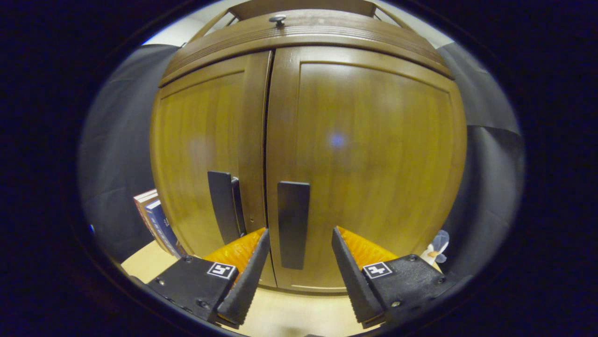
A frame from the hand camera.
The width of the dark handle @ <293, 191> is 3.3 centimeters.
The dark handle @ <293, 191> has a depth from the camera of 15.0 centimeters.
